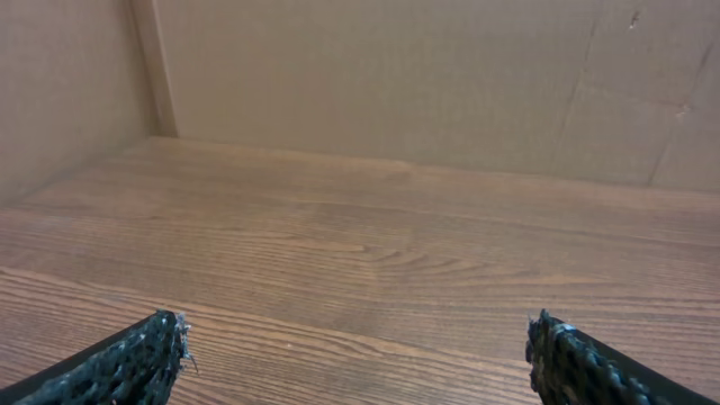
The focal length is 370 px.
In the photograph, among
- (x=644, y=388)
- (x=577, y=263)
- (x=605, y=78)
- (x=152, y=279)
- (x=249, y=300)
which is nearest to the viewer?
(x=644, y=388)

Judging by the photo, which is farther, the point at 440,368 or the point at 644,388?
the point at 440,368

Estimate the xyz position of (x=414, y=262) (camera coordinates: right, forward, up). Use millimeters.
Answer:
(56, 390, -63)

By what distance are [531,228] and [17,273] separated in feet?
1.850

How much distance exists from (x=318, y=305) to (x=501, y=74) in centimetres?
42.2

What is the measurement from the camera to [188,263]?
0.382 m

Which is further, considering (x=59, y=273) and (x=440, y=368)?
(x=59, y=273)

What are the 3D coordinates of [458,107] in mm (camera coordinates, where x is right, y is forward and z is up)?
(151, 568, 149)

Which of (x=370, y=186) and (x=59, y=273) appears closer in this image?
(x=59, y=273)

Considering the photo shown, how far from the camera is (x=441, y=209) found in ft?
1.596

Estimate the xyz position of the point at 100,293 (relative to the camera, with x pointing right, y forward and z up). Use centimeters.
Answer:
(-24.7, 34.3, -8.5)

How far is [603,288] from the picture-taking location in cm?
36.0

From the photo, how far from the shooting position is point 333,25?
1.795ft

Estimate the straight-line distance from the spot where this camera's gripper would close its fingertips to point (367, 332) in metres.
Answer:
0.227

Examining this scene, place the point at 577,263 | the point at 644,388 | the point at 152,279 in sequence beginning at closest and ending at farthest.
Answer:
the point at 644,388, the point at 152,279, the point at 577,263

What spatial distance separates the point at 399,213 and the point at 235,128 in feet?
1.214

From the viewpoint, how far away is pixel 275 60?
0.591 m

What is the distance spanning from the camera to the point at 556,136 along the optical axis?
1.834 ft

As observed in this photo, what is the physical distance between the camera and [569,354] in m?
0.082

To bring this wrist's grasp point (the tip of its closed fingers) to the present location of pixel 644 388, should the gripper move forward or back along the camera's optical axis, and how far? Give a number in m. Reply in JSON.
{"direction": "back", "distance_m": 0.033}

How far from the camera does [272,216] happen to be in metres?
0.463

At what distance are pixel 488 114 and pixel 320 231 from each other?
325 mm

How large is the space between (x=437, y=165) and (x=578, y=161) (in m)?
0.219

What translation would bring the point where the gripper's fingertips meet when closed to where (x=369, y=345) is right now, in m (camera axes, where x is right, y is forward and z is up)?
(0.007, 0.202, -0.083)

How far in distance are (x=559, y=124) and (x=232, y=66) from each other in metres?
0.532

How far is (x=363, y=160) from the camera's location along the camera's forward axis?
0.621 metres

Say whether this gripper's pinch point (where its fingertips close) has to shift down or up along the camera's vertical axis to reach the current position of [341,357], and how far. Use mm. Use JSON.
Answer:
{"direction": "down", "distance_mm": 88}
